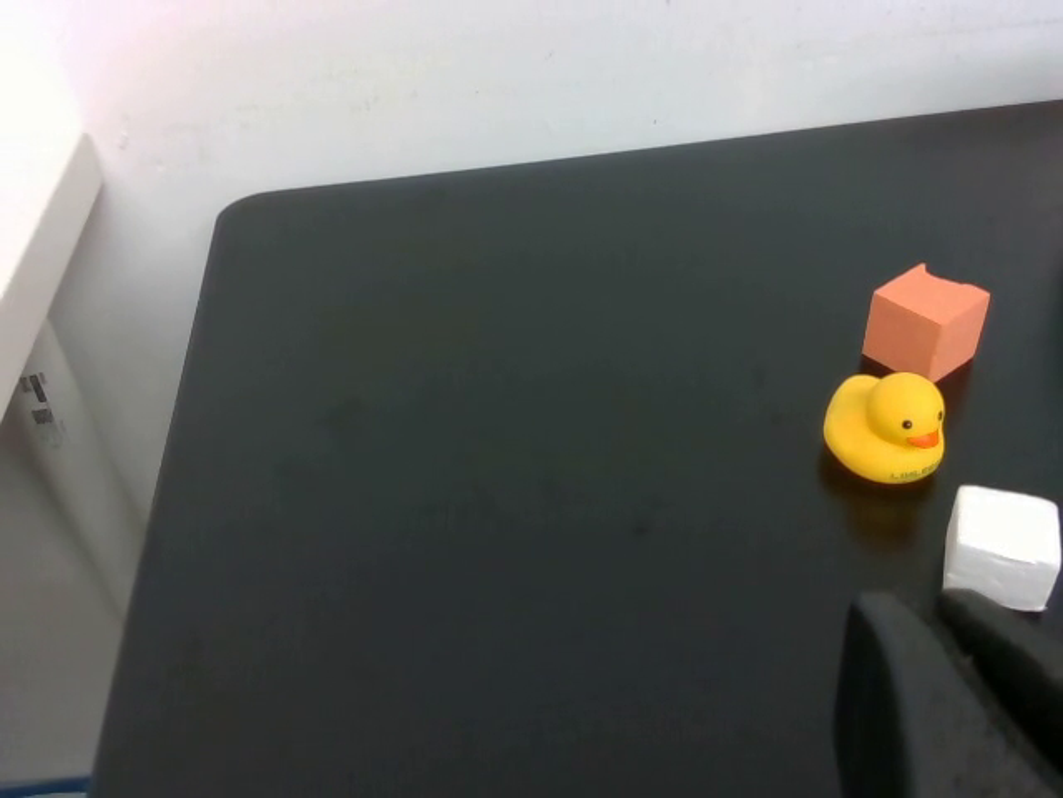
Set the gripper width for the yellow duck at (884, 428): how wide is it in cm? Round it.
5
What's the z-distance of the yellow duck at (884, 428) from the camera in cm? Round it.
44
